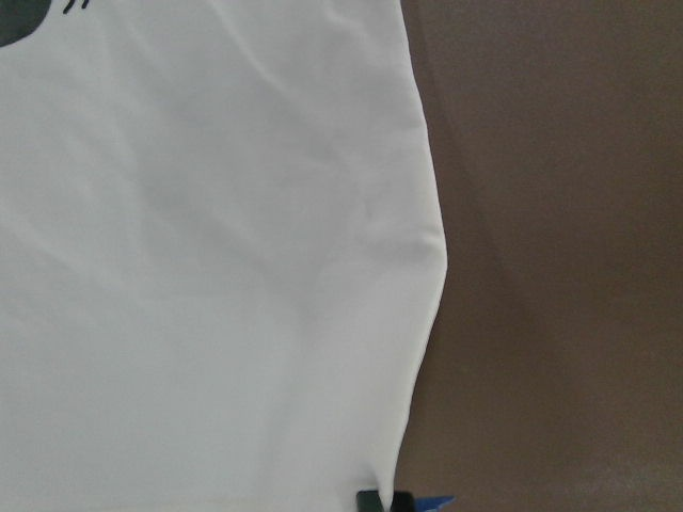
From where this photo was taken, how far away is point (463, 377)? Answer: around 212 mm
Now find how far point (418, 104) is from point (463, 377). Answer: around 120 mm
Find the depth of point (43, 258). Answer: around 244 mm
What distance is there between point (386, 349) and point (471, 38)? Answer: around 138 mm
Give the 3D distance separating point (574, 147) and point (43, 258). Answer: around 252 mm
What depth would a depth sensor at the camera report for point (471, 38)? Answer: around 211 mm
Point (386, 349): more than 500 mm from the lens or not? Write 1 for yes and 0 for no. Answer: 0
